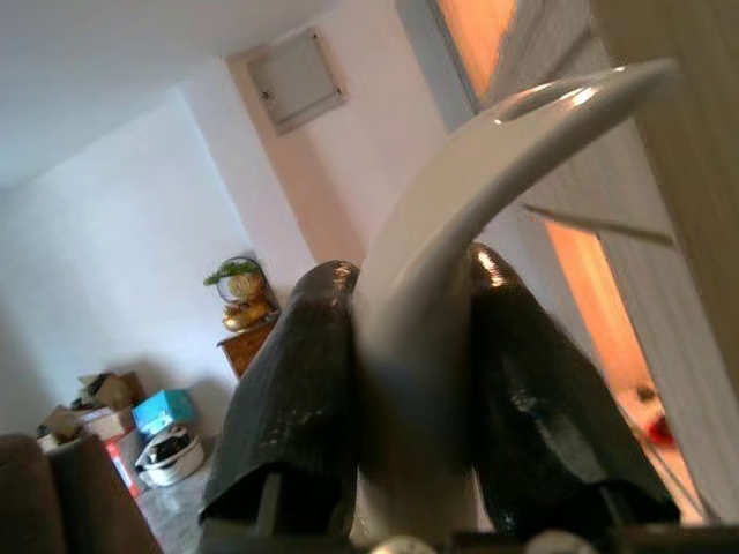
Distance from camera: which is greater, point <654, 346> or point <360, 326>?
point <654, 346>
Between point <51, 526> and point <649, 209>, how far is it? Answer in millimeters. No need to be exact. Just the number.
1081
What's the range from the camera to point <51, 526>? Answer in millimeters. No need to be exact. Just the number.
789
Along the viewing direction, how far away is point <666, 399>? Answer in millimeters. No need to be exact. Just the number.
986
